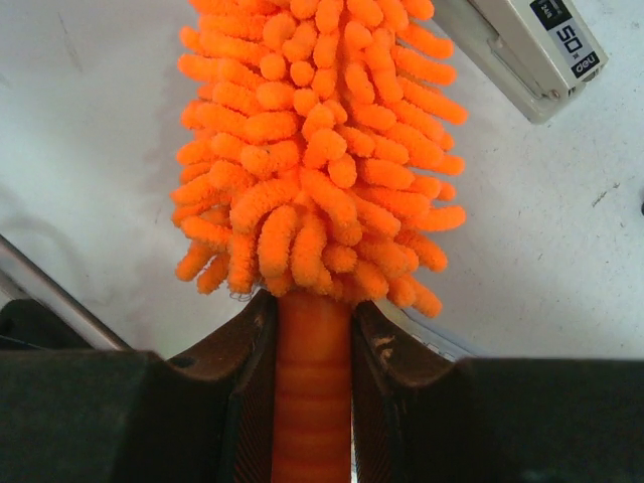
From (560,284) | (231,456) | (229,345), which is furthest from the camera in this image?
(560,284)

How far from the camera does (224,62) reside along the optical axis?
11.0 cm

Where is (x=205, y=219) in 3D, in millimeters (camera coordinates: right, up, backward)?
(-33, 7, -113)

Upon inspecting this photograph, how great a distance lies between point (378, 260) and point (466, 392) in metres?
0.06

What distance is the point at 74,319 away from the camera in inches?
8.82

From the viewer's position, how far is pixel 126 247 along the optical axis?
22.6 cm

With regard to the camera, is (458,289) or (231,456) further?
(458,289)

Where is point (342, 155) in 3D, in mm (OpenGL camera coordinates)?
(6, 23, -103)

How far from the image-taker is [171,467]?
4.5cm

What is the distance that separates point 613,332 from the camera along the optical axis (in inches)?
7.75

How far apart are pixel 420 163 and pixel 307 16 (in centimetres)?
5.2

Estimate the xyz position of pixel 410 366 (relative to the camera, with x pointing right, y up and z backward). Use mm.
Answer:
(17, -23, -77)

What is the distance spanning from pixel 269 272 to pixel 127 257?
16.1 cm

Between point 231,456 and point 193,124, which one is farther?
point 193,124

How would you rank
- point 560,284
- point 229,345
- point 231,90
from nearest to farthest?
1. point 229,345
2. point 231,90
3. point 560,284

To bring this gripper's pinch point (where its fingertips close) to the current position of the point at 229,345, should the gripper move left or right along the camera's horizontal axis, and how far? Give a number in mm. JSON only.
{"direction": "left", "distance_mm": 19}

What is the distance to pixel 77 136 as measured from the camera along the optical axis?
0.776ft

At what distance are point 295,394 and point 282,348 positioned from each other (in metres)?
0.01

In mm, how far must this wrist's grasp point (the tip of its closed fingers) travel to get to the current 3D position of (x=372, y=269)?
50

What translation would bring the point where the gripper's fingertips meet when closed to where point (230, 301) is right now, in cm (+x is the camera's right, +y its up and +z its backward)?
(-4.7, -1.3, -6.7)

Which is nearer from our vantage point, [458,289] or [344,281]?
[344,281]

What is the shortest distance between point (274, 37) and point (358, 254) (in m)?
0.06

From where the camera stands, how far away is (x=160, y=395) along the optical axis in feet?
0.13

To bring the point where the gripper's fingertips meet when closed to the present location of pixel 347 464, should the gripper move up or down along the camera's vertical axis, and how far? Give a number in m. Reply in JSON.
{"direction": "down", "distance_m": 0.042}

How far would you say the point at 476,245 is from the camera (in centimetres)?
20.8

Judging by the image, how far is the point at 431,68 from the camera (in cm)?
12.5

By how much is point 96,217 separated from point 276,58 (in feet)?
0.57
